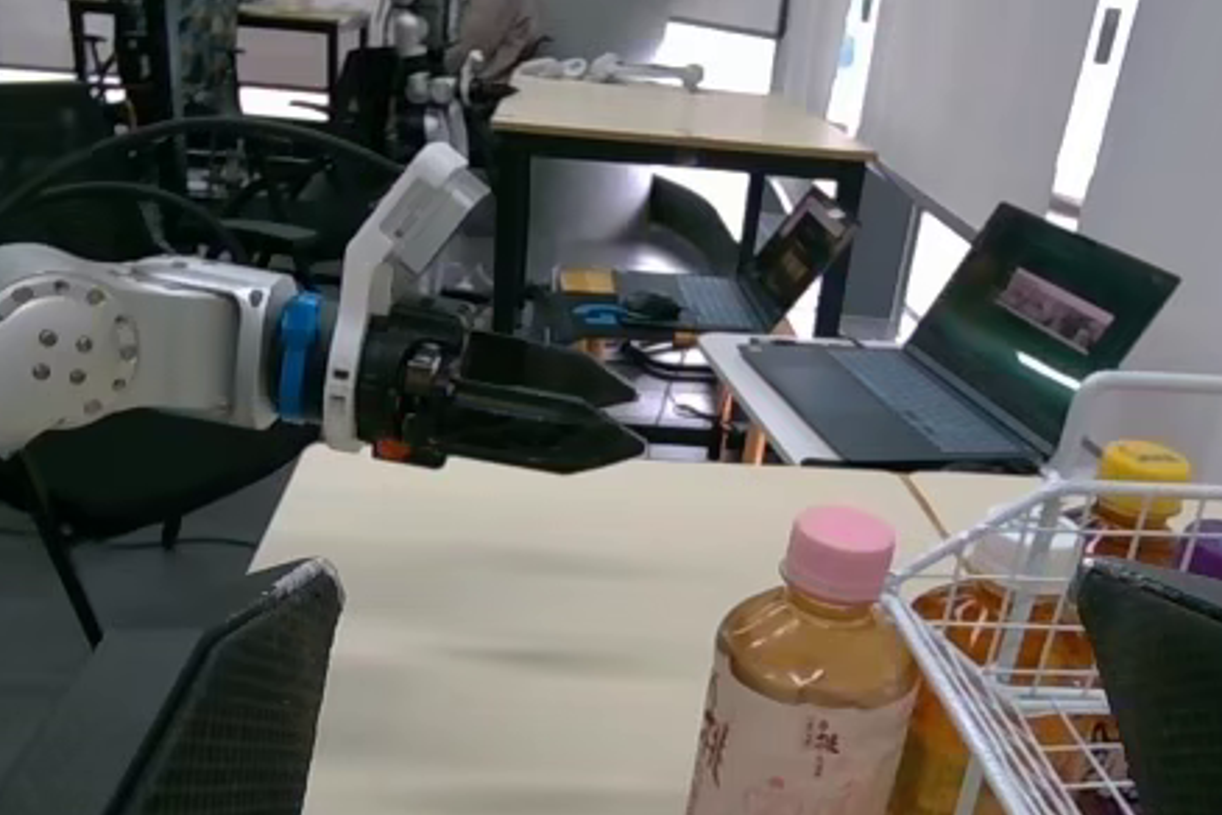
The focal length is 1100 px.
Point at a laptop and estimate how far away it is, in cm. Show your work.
Pixel: (1047, 305)
Opposite edges: (829, 443), (1145, 266)
Span in pixels = √((1145 - 829)² + (443 - 266)²) = 362 px
Actual span ≈ 38.2 cm
Depth = focal length · actual span / span in pixels = 1100 · 38.2 / 362 = 116.1 cm
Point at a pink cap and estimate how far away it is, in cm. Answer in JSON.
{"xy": [841, 548], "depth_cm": 31.6}
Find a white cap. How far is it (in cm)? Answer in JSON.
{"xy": [1028, 556], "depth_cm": 25.0}
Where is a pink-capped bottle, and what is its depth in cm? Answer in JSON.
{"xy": [816, 679], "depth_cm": 31.4}
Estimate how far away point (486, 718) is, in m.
0.457
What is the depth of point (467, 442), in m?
0.407
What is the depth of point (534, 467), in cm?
41.6
